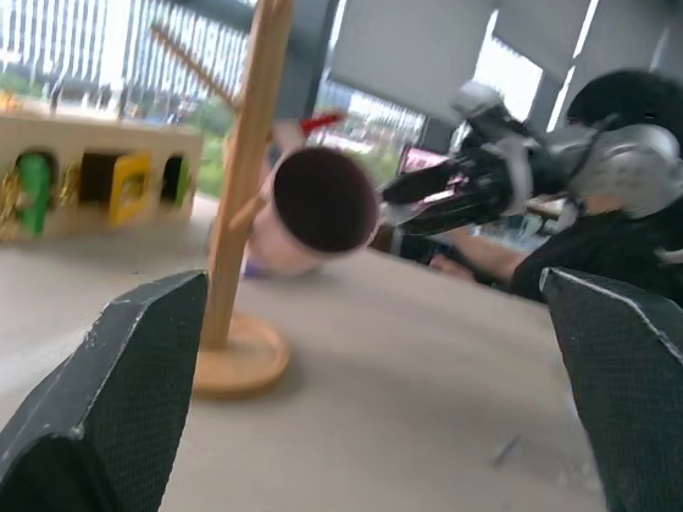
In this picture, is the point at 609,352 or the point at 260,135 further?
the point at 260,135

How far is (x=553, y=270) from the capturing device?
0.095 meters

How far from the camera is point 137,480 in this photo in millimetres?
66

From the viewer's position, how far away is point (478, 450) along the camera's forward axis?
1.124 feet

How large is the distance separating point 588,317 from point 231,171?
0.881ft

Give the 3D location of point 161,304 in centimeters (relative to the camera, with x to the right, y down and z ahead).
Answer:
(-2.8, 0.8, 7.6)

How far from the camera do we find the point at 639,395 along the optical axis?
0.071m

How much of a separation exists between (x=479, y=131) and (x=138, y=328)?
15.45 inches

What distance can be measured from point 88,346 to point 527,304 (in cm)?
70.8

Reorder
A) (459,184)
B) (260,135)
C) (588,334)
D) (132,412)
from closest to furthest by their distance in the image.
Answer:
(132,412), (588,334), (260,135), (459,184)

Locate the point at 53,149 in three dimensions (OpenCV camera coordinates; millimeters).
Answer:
(-301, -112, 494)

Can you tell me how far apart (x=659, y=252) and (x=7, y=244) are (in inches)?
24.75

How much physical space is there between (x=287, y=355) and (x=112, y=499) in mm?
323

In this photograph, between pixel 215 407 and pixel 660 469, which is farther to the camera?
pixel 215 407

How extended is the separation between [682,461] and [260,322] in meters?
0.375

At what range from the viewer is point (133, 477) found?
0.212 feet

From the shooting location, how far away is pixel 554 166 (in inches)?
16.09

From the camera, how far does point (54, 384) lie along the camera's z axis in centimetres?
6.0

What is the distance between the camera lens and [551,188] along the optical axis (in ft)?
1.359

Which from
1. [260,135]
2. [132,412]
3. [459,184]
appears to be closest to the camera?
[132,412]

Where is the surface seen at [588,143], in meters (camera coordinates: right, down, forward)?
(0.210, -0.096, 0.410)

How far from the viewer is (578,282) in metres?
0.085

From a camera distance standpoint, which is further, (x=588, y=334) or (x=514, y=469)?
(x=514, y=469)
